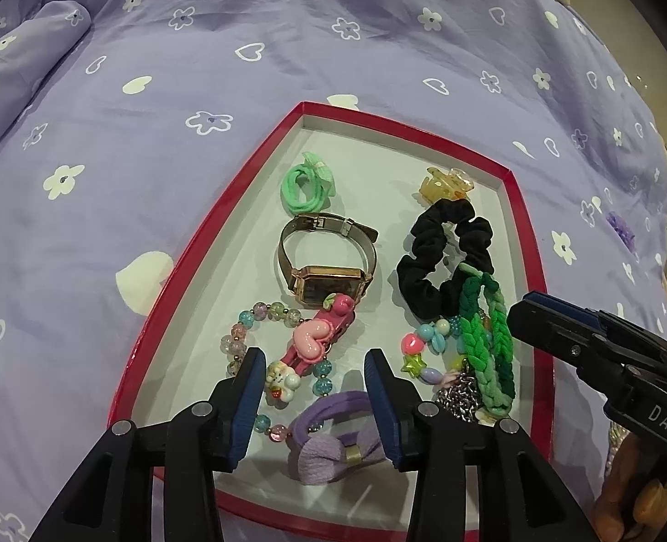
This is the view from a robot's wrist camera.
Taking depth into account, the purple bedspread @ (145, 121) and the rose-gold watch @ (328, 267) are 226 mm apart.
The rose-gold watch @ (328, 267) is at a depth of 138 mm.
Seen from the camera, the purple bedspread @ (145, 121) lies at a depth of 192 mm.
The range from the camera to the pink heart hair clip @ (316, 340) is 127 mm.
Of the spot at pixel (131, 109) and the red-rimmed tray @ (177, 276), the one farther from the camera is the spot at pixel (131, 109).
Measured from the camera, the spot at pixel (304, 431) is 103 mm away.
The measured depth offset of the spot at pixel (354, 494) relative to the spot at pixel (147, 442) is 43 mm.
